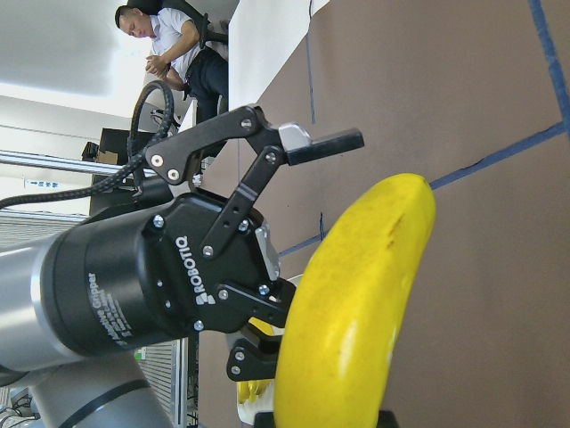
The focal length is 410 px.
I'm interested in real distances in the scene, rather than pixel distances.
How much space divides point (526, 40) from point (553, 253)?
0.19 m

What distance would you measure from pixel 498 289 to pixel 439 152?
16.1cm

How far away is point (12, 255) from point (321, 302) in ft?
0.62

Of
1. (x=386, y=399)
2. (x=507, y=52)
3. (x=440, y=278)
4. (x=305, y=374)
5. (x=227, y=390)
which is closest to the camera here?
(x=305, y=374)

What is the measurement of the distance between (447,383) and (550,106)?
282mm

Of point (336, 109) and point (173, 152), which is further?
point (336, 109)

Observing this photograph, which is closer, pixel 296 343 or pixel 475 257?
pixel 296 343

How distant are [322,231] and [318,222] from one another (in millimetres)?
21

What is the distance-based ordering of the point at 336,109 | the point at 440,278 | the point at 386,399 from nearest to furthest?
the point at 440,278, the point at 386,399, the point at 336,109

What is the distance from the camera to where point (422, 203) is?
0.566 ft

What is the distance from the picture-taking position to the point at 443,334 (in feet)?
1.42

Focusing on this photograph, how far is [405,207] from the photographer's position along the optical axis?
164mm

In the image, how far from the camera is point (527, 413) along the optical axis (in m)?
0.34

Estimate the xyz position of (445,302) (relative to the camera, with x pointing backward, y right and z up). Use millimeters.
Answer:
(-433, 168, -95)

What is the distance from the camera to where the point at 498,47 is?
1.313 ft

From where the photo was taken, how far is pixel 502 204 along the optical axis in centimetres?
38.2

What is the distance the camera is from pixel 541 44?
1.182ft

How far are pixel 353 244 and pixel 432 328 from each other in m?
0.34

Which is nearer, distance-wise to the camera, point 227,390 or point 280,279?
point 280,279

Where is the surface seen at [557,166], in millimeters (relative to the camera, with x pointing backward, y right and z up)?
(-339, 224, 38)

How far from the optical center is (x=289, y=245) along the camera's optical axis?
30.73 inches

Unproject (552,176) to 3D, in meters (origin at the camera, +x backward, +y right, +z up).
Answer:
(-0.342, 0.222, 0.030)

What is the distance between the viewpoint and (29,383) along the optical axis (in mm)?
267
